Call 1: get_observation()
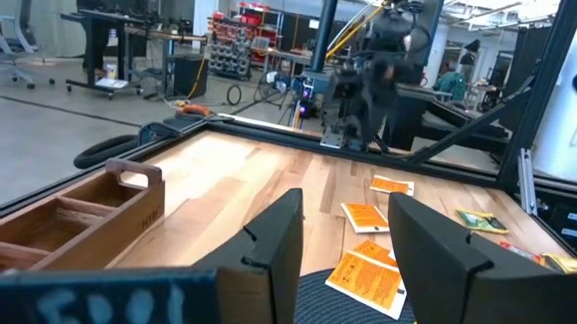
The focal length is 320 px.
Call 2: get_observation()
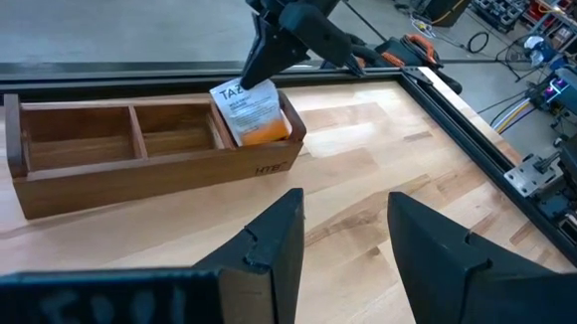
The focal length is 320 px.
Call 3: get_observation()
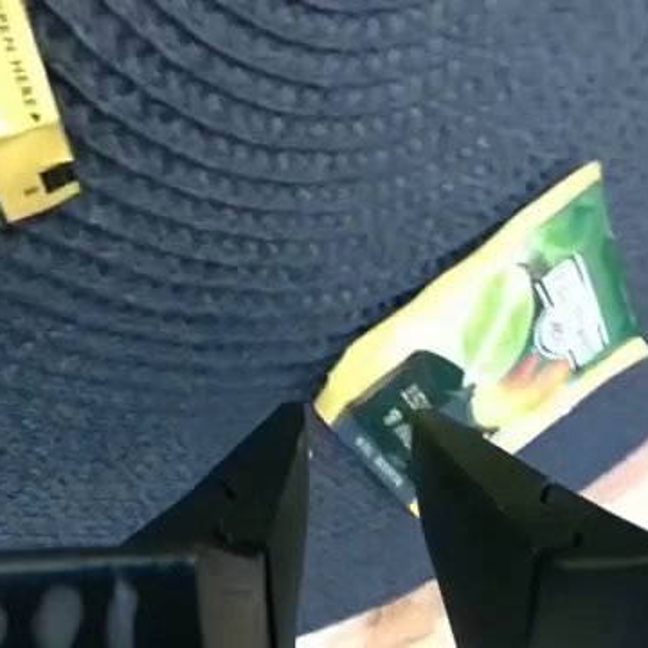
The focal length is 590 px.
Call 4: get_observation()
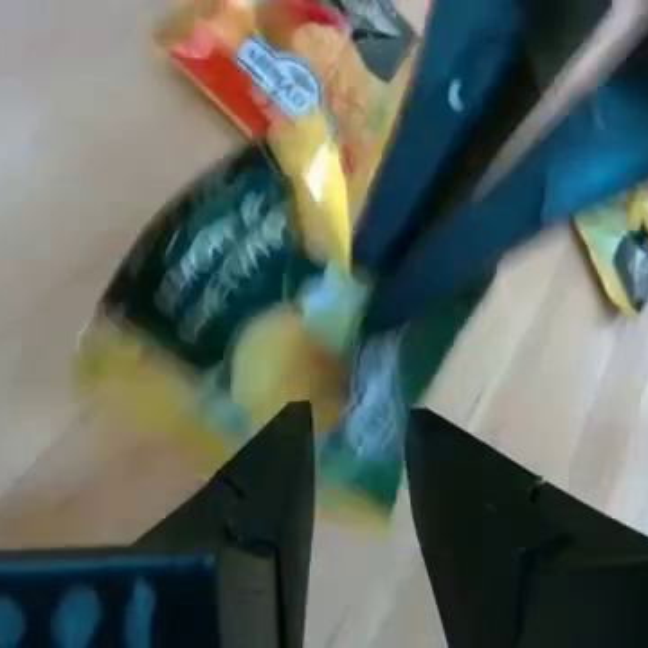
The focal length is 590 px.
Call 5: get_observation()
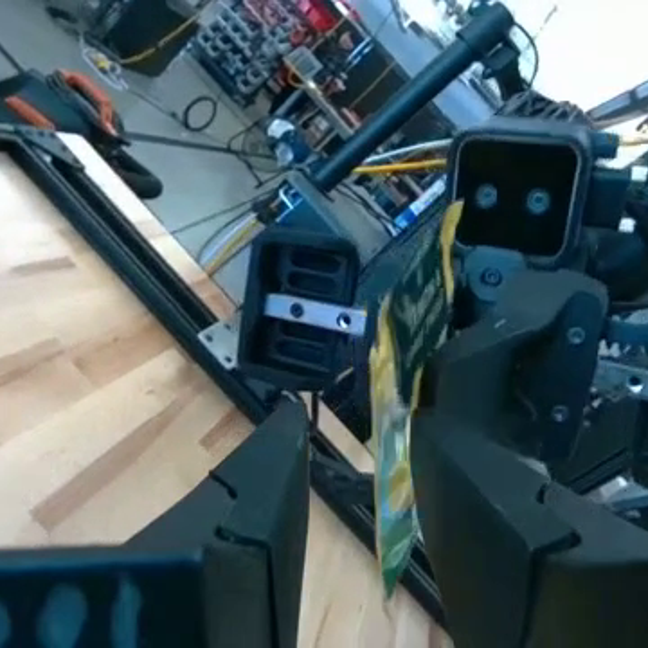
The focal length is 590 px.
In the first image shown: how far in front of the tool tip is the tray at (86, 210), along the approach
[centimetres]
Estimated 14.5 centimeters.
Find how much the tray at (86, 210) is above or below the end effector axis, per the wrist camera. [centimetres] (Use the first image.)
Target offset 9.0 centimeters down.
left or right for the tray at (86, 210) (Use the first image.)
Going by the photo, left.
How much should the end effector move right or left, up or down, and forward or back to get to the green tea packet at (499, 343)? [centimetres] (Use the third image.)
About 3.1 centimeters to the right, 0.8 centimeters up and 2.6 centimeters forward.
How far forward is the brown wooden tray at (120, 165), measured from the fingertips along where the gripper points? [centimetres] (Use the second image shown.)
I'd say 13.6 centimeters.
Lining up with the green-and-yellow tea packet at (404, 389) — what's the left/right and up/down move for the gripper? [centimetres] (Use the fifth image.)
Translate 0.8 centimeters to the right and 0.4 centimeters up.
